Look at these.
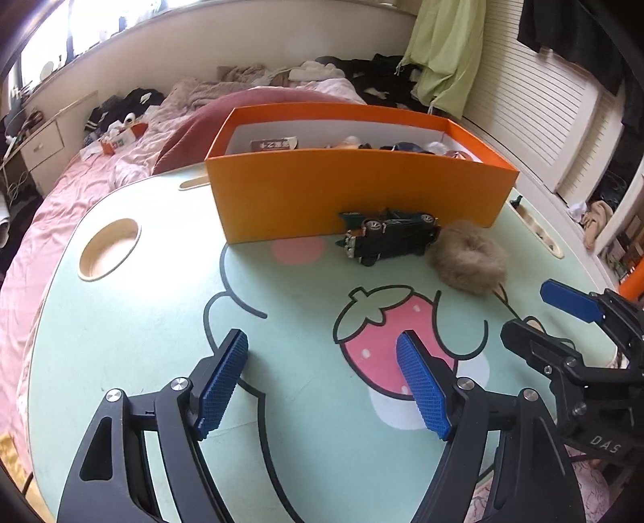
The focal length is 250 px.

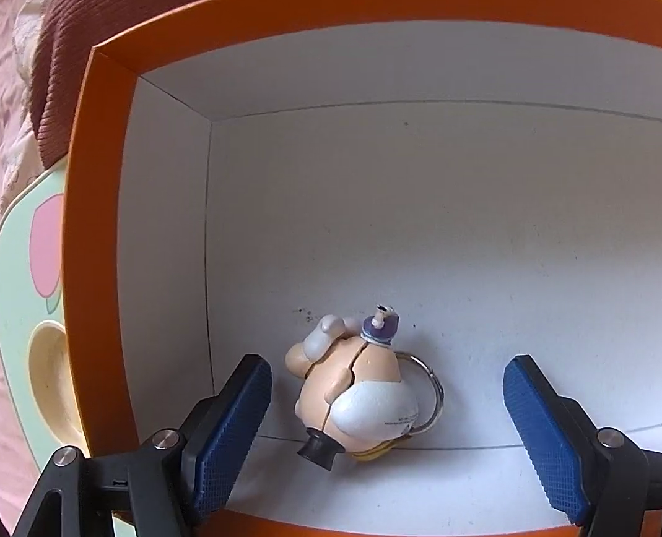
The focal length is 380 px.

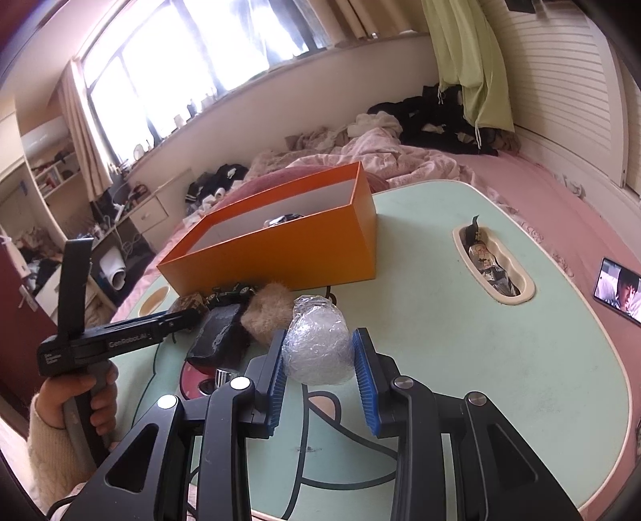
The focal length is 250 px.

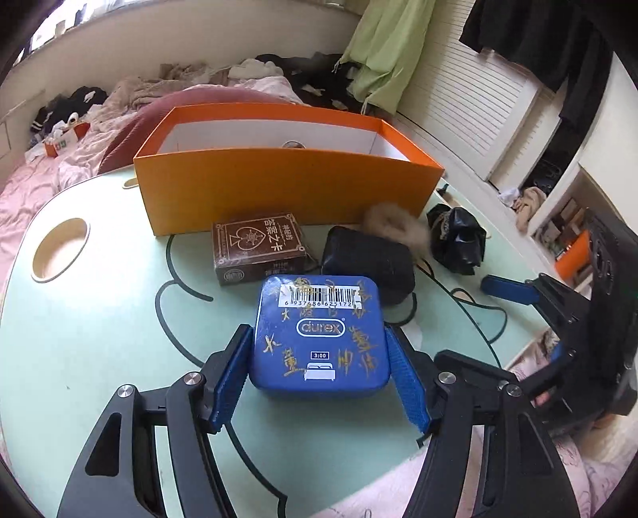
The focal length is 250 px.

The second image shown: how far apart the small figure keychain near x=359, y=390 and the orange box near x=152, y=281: About 77 millimeters.
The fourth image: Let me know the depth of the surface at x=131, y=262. About 139 millimeters.
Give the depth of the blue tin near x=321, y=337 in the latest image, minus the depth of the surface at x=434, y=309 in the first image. -32 millimeters.
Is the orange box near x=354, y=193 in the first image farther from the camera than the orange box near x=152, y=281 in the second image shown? Yes.
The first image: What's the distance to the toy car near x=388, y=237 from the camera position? About 147 millimeters.
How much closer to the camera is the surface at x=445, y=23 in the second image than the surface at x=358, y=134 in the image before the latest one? 903 millimeters.
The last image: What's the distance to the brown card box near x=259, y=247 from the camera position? About 145 millimeters.
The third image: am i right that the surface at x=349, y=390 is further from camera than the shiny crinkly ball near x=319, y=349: Yes.
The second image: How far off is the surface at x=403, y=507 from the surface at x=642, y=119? About 173 millimeters.
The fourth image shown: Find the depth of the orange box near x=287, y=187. About 160 millimeters.
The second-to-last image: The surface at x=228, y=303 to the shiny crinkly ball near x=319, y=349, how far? About 140 millimeters.
